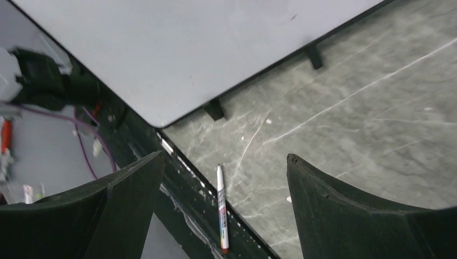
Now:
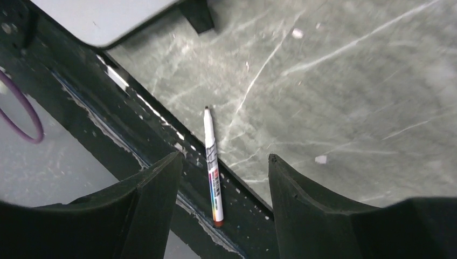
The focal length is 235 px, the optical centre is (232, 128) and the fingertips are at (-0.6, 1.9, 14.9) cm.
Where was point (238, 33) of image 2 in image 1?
[237, 121]
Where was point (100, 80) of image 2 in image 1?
[156, 148]
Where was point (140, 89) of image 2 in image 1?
[180, 153]
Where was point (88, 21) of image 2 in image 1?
[155, 114]
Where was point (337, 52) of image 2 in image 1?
[291, 131]
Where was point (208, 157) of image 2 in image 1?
[218, 198]
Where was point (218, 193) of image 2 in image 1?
[225, 225]
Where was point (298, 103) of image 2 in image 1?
[272, 161]
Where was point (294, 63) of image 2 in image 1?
[268, 138]
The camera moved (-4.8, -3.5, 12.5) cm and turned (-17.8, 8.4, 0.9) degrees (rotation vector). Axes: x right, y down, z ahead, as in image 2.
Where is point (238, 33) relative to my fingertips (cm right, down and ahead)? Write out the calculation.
In image 1: (237, 121)
Lens distortion: small
Without the rotation = (237, 121) rotated by (17.8, -8.4, -0.9) degrees = (201, 44)
Disparity in x = 201 - 238 = -37 px
Pixels from centre = 201 - 232 = -31 px
Depth = (focal length * move right - pixels from centre * move ahead) / disparity = (235 * (-4.8) - (-31) * 12.5) / (-37) = (-1128 - (-387.5)) / (-37) = -740.5 / (-37) = 20.0 cm
Right of the camera = (x - centre x) * depth / focal length = (238 - 232) * 20.0 / 235 = 0.5 cm
Down from the camera = (y - centre y) * depth / focal length = (33 - 128) * 20.0 / 235 = -8.1 cm
Offset = (right, down, depth) - fingertips = (0.5, -8.1, 20.0) - (-0.6, 1.9, 14.9) = (1.1, -10.0, 5.1) cm
Between the fingers? no
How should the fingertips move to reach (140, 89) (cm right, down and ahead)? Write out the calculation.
In image 1: (180, 153)
Lens distortion: small
Without the rotation = (180, 153) rotated by (17.8, -8.4, -0.9) degrees = (141, 80)
Disparity in y = 80 - 89 = -9 px, too small to triangulate
Depth by eye ~ 24.7 cm
Right of the camera = (x - centre x) * depth / focal length = (140 - 232) * 24.7 / 235 = -9.7 cm
Down from the camera = (y - centre y) * depth / focal length = (89 - 128) * 24.7 / 235 = -4.1 cm
Offset = (right, down, depth) - fingertips = (-9.7, -4.1, 24.7) - (-0.6, 1.9, 14.9) = (-9.1, -6.0, 9.8) cm
Between the fingers? no
